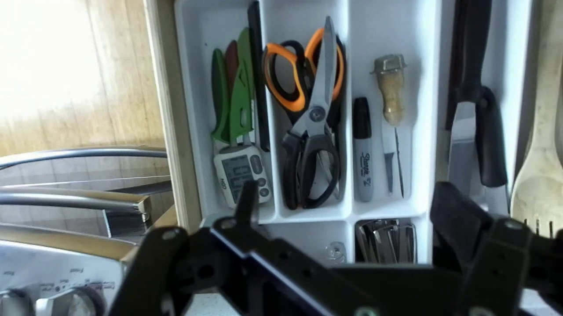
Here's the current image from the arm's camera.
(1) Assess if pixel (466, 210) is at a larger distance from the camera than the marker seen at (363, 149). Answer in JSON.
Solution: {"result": false}
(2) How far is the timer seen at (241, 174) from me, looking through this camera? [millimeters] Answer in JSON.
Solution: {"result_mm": 427}
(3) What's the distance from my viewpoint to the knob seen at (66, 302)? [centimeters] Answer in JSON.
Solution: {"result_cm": 29.0}
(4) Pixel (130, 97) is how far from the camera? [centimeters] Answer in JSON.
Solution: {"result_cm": 121.0}
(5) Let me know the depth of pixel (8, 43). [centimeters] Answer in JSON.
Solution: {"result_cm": 117.6}
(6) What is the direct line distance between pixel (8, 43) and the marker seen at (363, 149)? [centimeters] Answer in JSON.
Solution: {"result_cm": 140.4}
